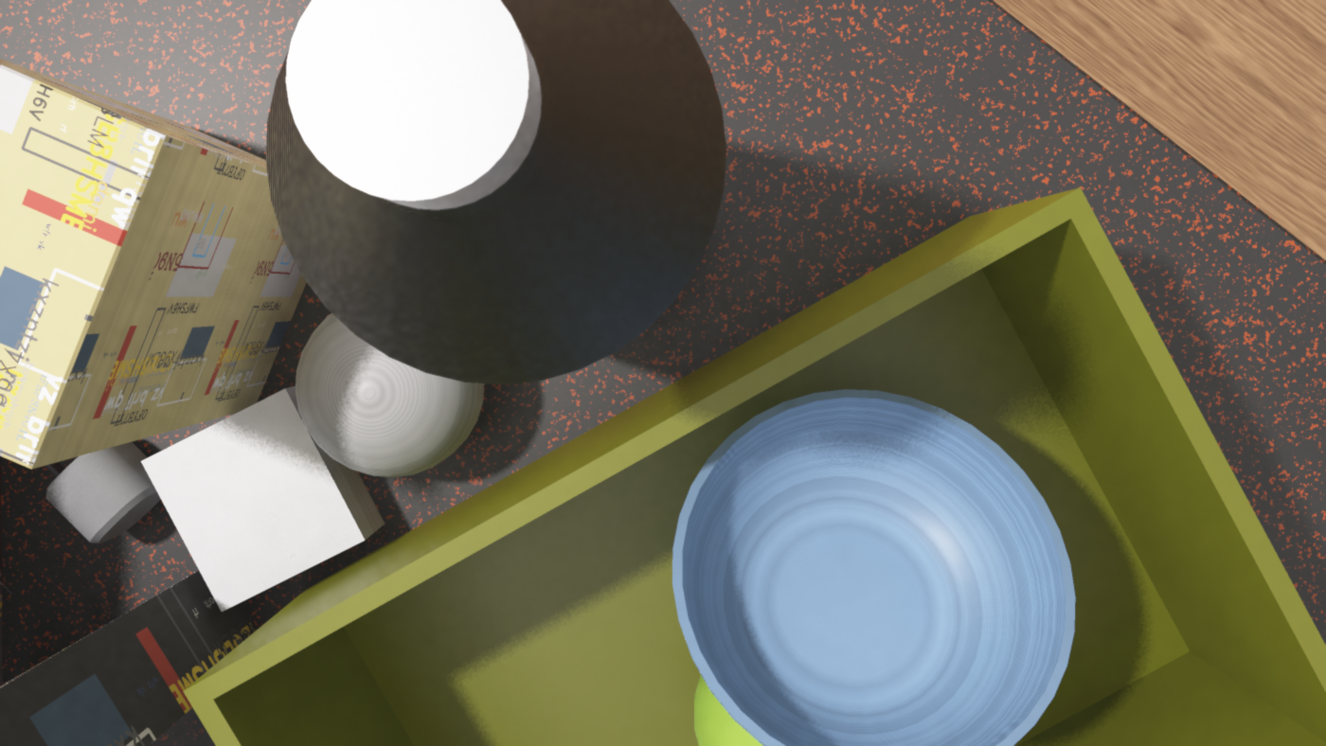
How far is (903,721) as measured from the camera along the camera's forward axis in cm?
37.8

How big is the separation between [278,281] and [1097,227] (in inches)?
10.93

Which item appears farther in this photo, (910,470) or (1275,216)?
(1275,216)

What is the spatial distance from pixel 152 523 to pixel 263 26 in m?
0.20

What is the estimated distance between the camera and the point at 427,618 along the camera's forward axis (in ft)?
1.52

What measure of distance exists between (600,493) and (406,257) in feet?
0.93

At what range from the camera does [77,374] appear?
298 mm

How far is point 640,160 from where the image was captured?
0.638ft

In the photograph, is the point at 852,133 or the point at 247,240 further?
the point at 852,133

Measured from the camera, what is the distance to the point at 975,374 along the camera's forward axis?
45.6cm

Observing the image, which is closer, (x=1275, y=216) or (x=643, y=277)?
(x=643, y=277)

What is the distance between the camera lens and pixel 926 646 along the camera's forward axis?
0.40m

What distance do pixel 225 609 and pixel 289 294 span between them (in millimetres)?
119

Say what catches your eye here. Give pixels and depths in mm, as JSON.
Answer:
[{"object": "plug", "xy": [103, 491], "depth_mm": 427}, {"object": "block", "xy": [259, 499], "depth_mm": 430}]

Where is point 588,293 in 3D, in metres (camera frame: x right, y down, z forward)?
(-0.013, -0.014, 0.204)

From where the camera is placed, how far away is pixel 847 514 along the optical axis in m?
0.41

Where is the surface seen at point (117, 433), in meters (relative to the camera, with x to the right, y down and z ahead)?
(-0.158, 0.017, 0.339)

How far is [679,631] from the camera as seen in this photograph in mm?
463
